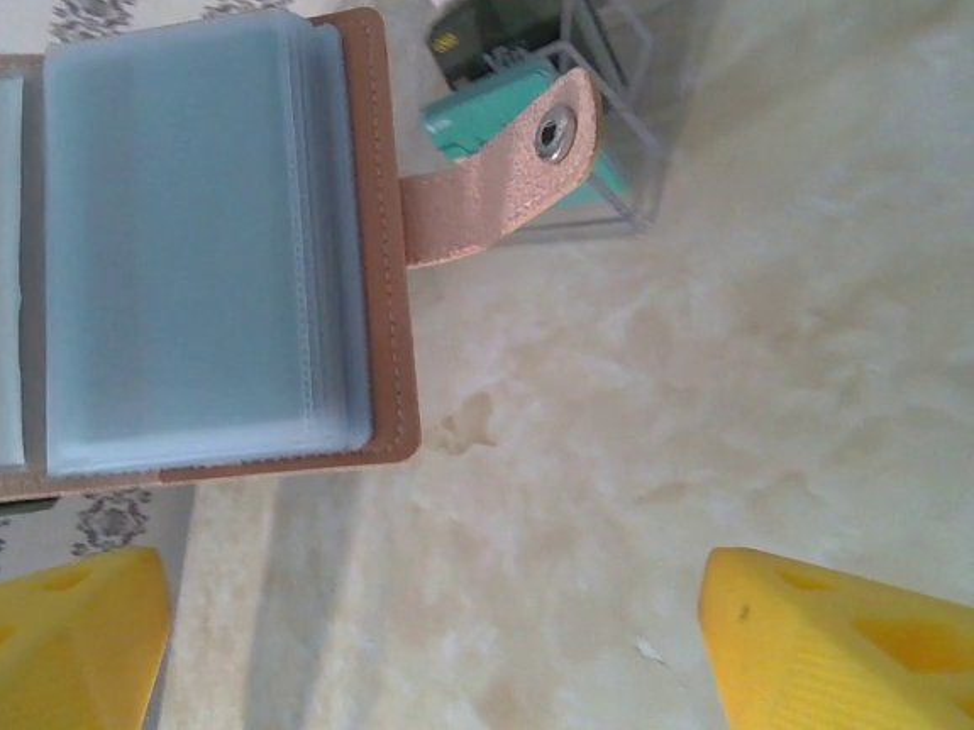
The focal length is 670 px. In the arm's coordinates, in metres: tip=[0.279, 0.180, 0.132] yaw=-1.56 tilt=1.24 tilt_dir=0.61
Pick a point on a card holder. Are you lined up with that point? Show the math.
Card holder: pixel (99, 324)
Where the gripper would land if lowered vertically: (890, 604)
Offset right in the picture ≈ -0.059 m
Offset up in the picture ≈ 0.055 m
Picture right, in the arm's axes = (cos(yaw), sin(yaw)) = (cos(-1.56), sin(-1.56)) = (0.011, -1.000)
Picture up, in the arm's axes = (-sin(yaw), cos(yaw)) = (1.000, 0.011)
Move = offset right × picture right + offset up × picture up = -0.059 × (0.011, -1.000) + 0.055 × (1.000, 0.011) = (0.054, 0.060) m
New position = tip + move = (0.279, 0.180) + (0.054, 0.060) = (0.333, 0.240) m
Distance to move = √(0.054² + 0.060²) = 0.081 m
Lined up (within 0.02 m)? 0.081 ≥ 0.02, so no
